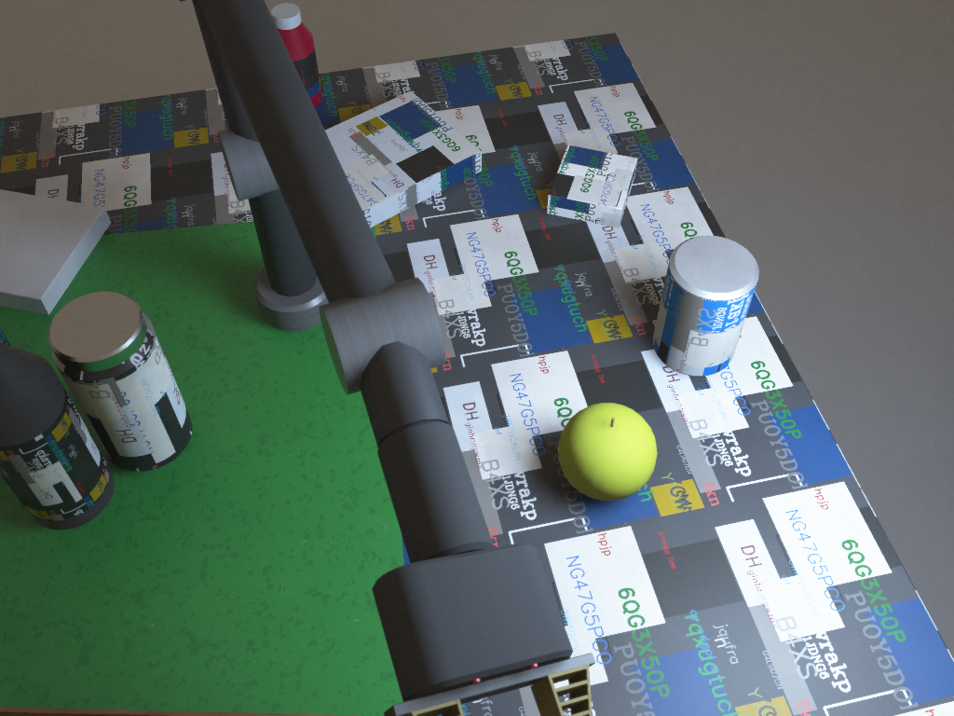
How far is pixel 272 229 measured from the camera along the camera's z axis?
823mm

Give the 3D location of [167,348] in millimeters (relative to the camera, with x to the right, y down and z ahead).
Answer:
(-285, -9, 898)

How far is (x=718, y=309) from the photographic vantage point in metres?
0.800

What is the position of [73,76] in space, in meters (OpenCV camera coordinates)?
(-1.023, -0.711, 2.475)

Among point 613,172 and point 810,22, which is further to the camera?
point 810,22

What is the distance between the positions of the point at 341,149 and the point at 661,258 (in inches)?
13.89

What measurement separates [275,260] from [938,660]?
61.4 centimetres

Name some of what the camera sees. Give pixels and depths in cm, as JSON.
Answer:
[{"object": "jar", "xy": [120, 379], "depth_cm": 71.9}]

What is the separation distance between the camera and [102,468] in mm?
780

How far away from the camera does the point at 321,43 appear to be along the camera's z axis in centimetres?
255.8

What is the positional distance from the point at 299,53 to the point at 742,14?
190.7 centimetres

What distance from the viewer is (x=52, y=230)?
961mm

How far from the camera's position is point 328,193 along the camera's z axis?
61.0 cm

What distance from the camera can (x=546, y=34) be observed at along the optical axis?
8.448ft

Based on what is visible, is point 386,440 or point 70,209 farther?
point 70,209

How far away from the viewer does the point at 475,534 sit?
0.519 meters

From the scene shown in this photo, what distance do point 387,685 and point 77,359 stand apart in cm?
32.2

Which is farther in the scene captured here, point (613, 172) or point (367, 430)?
point (613, 172)
